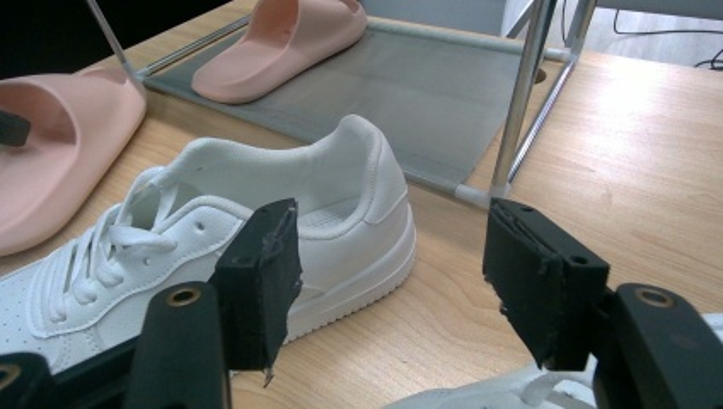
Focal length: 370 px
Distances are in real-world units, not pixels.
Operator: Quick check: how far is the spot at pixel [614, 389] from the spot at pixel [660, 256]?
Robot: roughly 232 mm
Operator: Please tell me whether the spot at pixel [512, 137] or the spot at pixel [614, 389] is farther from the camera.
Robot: the spot at pixel [512, 137]
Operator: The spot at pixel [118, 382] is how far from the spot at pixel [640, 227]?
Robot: roughly 309 mm
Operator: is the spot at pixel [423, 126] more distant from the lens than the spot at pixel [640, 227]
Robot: yes
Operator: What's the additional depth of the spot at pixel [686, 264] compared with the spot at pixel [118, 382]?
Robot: roughly 175 mm
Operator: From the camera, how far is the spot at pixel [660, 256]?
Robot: roughly 241 mm
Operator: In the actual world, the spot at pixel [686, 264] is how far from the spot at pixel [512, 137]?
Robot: roughly 140 mm
